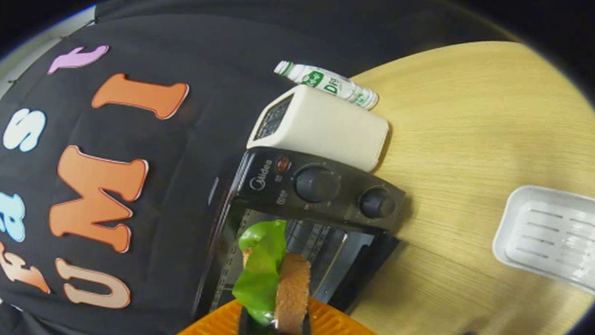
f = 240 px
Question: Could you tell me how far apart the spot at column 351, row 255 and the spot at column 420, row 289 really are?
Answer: 95 millimeters

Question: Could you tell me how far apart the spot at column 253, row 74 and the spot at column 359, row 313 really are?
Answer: 759 millimeters

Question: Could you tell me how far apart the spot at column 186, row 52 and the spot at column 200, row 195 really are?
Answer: 546 millimeters

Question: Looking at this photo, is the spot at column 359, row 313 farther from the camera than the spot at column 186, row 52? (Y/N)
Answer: N

